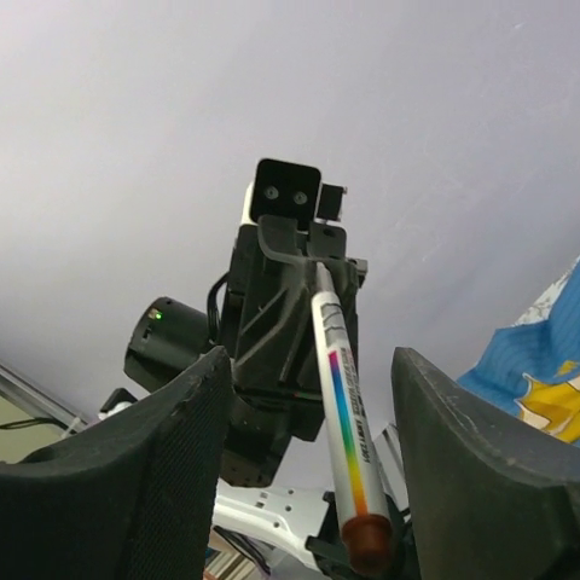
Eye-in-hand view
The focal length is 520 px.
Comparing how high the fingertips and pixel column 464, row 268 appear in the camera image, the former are lower.
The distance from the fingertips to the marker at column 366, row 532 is 55 millimetres.
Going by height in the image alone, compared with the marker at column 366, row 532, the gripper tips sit higher.
